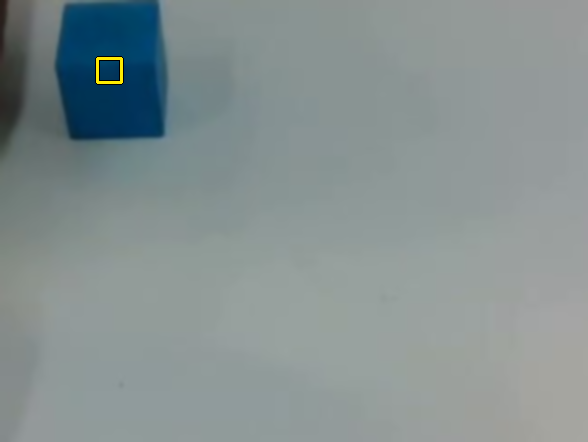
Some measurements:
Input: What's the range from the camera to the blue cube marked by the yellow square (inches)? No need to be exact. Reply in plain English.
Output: The camera is 21 in from the blue cube marked by the yellow square.
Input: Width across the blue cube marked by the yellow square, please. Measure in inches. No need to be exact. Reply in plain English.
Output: It's about 2 in across.
